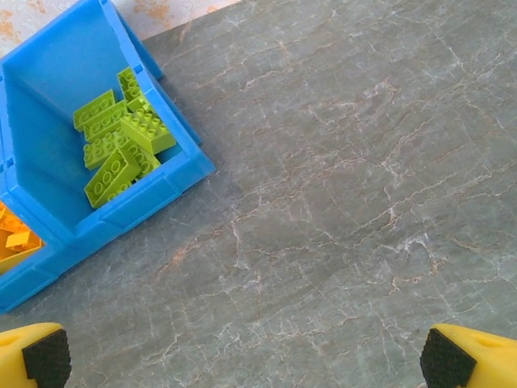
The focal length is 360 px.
A gripper heading camera-left to come level with the green lego near column 118, row 171 halts here. Which error is this, overshot or stopped short? Answer: Stopped short
Which side of centre would the blue bin near column 11, row 116 appear on in a copy of this photo wrongly mirrored left-to-right once, right or left? Answer: Right
